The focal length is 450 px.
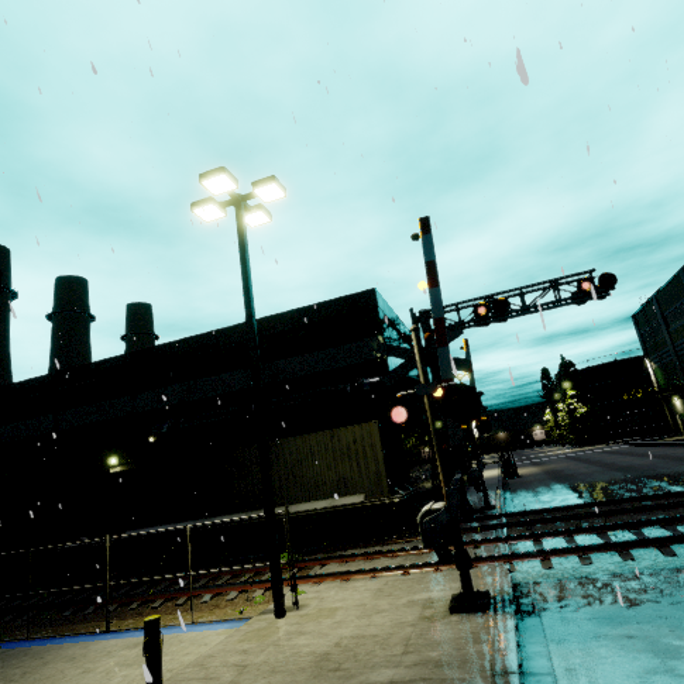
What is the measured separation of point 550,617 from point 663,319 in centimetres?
4905

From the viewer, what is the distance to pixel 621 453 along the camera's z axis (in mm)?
42343

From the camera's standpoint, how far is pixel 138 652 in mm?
9140

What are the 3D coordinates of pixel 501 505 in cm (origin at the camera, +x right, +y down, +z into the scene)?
(702, 717, 1943)

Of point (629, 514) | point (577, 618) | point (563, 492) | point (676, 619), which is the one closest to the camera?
point (676, 619)

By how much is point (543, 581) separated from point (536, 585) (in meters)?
0.30

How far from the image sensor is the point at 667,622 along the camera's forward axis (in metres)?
6.45

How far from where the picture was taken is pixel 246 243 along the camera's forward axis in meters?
11.5

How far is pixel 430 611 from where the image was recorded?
802 cm

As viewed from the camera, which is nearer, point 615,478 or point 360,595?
point 360,595

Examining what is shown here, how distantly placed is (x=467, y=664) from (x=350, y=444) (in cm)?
1074

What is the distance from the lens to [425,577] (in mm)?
10298

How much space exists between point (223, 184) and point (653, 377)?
57551mm

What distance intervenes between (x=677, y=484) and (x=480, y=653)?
1770 cm

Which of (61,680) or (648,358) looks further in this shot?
(648,358)

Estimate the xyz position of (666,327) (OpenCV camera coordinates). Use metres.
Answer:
(33.88, -1.40, 45.20)

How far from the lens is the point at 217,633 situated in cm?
936

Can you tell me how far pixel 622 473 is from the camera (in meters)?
26.0

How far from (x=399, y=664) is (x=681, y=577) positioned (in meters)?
5.83

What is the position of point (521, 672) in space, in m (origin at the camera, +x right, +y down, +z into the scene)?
(2.26, 4.14, 5.58)

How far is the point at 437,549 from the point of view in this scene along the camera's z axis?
7922mm

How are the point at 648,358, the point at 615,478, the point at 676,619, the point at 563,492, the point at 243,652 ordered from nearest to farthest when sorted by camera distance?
the point at 676,619, the point at 243,652, the point at 563,492, the point at 615,478, the point at 648,358
